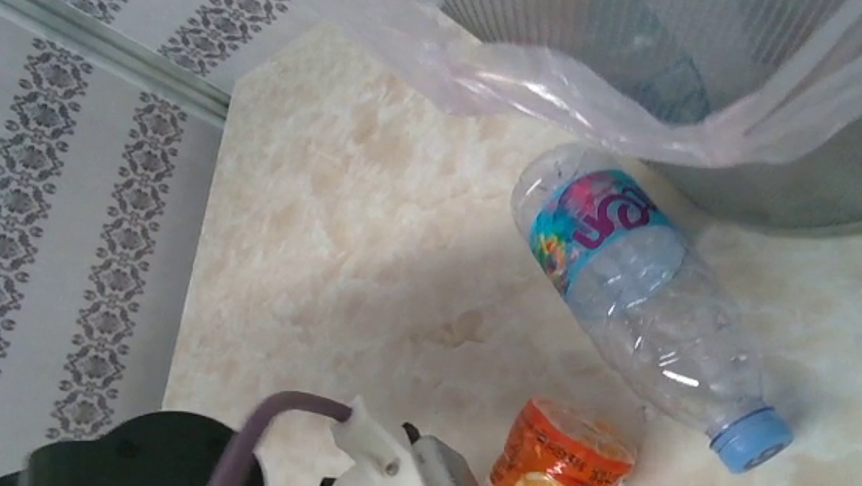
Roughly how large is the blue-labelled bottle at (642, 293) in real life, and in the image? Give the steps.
Actual span ~ 19.6 cm
Opposite edges: (544, 153), (761, 463)
Span in pixels = sqrt((761 - 544)**2 + (463 - 153)**2) = 378 px
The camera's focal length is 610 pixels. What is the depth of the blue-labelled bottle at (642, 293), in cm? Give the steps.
Distance from the camera = focal length * actual span / span in pixels = 610 * 19.6 / 378 = 31.6 cm
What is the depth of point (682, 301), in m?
0.285
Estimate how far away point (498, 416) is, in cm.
40.9
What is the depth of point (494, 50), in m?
0.169
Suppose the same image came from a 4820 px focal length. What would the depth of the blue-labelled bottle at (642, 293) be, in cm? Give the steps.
Distance from the camera = focal length * actual span / span in pixels = 4820 * 19.6 / 378 = 249.9 cm
